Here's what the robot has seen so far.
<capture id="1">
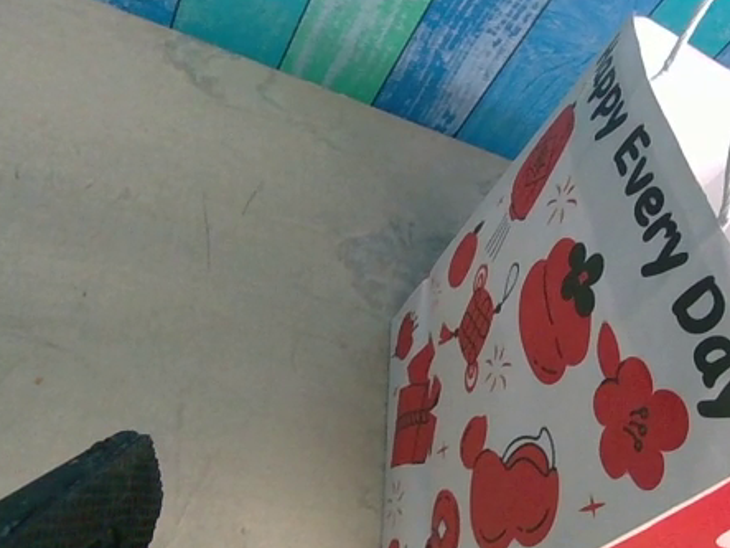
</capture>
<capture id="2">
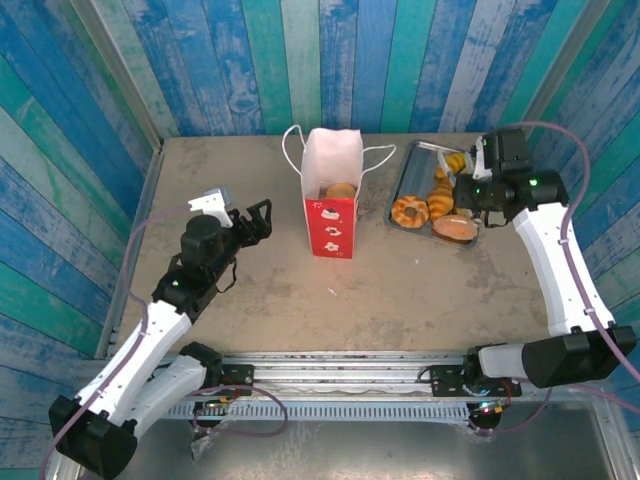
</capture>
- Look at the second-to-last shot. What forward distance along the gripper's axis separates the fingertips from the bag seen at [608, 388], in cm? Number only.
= 10.1
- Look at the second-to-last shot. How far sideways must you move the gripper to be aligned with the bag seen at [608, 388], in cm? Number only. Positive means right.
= 5.4
